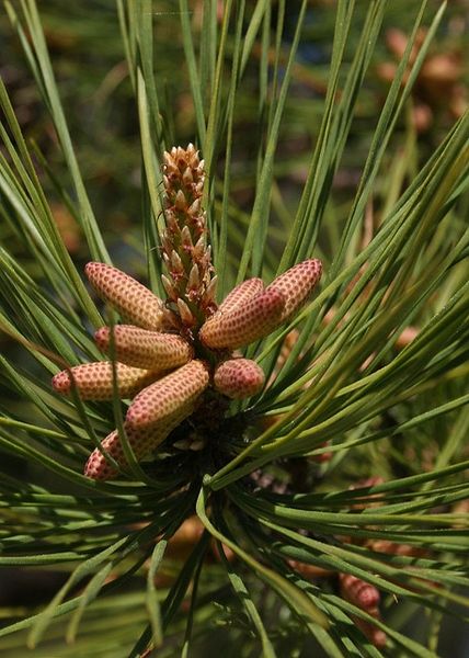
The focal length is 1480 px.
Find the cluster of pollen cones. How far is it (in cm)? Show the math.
Pixel: (178, 329)
Endpoints: (102, 477), (201, 161)
Apparent span = √((201 − 102)² + (477 − 161)²) = 331 px
Real span ≈ 7.3 cm
Distance = focal length × real span ÷ apparent span = 1480 × 7.3 ÷ 331 = 32.6 cm
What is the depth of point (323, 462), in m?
0.409
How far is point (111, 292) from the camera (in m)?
0.333
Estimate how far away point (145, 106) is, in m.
0.377
